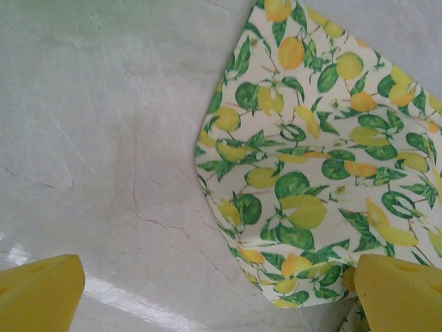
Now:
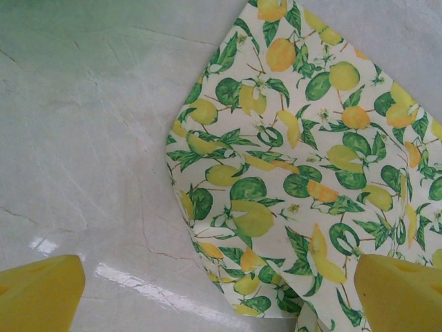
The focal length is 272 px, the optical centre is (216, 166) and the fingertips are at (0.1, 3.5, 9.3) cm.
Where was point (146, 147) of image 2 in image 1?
[145, 103]
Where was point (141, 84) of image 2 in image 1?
[148, 35]
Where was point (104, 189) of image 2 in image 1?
[96, 143]
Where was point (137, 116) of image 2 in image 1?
[140, 69]
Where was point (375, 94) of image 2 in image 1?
[377, 78]
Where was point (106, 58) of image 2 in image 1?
[112, 1]
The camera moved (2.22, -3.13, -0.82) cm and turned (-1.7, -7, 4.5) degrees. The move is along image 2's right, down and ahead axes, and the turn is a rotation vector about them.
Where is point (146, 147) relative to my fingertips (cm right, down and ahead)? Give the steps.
Match in image 1: (145, 103)
Lens distortion: small
With the camera's turn undone = (145, 103) rotated by (1.7, 7, -4.5) degrees = (174, 101)
Disparity in y = 101 - 147 = -46 px
Pixels from centre = 101 - 166 = -65 px
Depth = (focal length * move down - pixels from centre * move ahead) / disparity = (272 * (-3.13) - (-65) * (-0.82)) / (-46) = (-851.36 - 53.3) / (-46) = -904.66 / (-46) = 19.7 cm
Right of the camera = (x - centre x) * depth / focal length = (146 - 216) * 19.7 / 272 = -5.1 cm
Down from the camera = (y - centre y) * depth / focal length = (147 - 166) * 19.7 / 272 = -1.4 cm
From the fingertips = (right, down, depth) - fingertips = (-5.1, -1.4, 19.7) - (0.1, 3.5, 9.3) = (-5.2, -4.9, 10.4) cm
If I closed now, would that point be between the fingertips? no
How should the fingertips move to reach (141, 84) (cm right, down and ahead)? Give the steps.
Match in image 1: (148, 35)
Lens distortion: small
With the camera's turn undone = (148, 35) rotated by (1.7, 7, -4.5) degrees = (172, 33)
Disparity in y = 33 - 84 = -51 px
Pixels from centre = 33 - 166 = -133 px
Depth = (focal length * move down - pixels from centre * move ahead) / disparity = (272 * (-3.13) - (-133) * (-0.82)) / (-51) = (-851.36 - 109.06) / (-51) = -960.42 / (-51) = 18.8 cm
Right of the camera = (x - centre x) * depth / focal length = (141 - 216) * 18.8 / 272 = -5.2 cm
Down from the camera = (y - centre y) * depth / focal length = (84 - 166) * 18.8 / 272 = -5.7 cm
From the fingertips = (right, down, depth) - fingertips = (-5.2, -5.7, 18.8) - (0.1, 3.5, 9.3) = (-5.3, -9.2, 9.5) cm
If I closed now, would that point be between the fingertips? no
